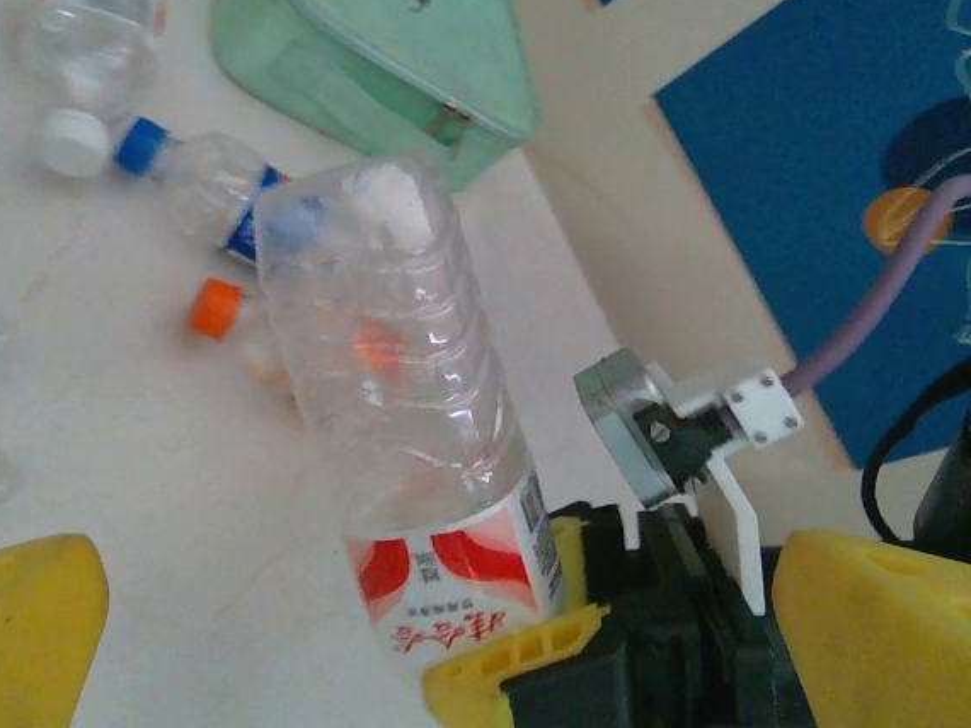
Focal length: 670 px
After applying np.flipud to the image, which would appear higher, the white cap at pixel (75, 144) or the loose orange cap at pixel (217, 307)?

The loose orange cap.

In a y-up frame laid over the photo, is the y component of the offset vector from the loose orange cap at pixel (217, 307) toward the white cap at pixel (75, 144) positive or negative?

Positive.

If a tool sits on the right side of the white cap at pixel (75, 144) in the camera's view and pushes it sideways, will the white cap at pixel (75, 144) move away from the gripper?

Yes.

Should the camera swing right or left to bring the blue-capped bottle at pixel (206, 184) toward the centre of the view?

Left.

